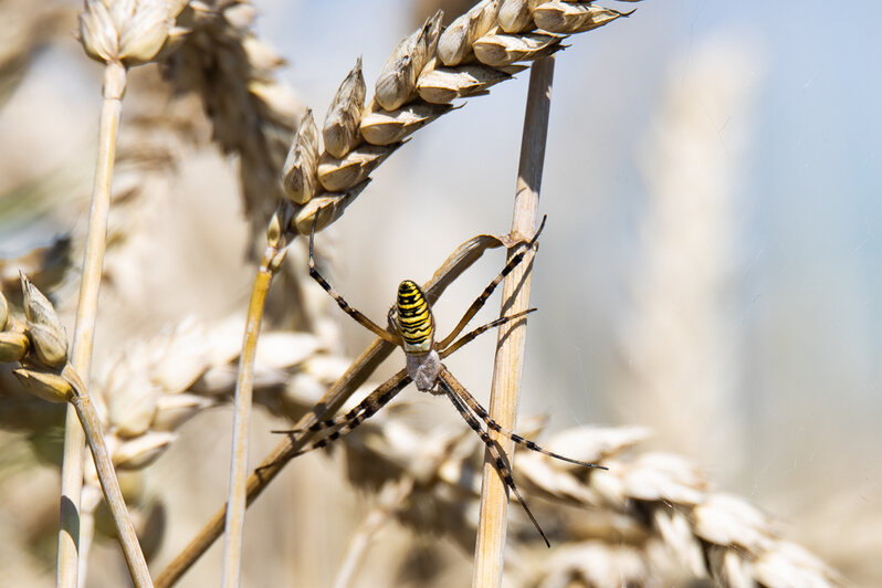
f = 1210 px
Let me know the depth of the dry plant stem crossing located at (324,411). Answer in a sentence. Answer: The image puts the dry plant stem crossing located at (324,411) at a depth of 14.9 centimeters.
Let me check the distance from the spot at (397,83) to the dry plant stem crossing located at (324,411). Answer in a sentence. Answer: The dry plant stem crossing located at (324,411) lies at a distance from the spot at (397,83) of about 4.2 centimeters.
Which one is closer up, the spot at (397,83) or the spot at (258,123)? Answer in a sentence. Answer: Checking the spot at (397,83) against the spot at (258,123), the one with less depth is the spot at (397,83).
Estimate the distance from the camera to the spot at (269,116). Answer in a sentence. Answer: The spot at (269,116) sits 18.4 centimeters from the camera.
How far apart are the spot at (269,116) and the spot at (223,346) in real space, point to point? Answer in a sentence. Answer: Measured point to point, the spot at (269,116) and the spot at (223,346) are 3.7 centimeters apart.
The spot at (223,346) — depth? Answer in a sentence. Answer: The camera is separated from the spot at (223,346) by 17.3 centimeters.
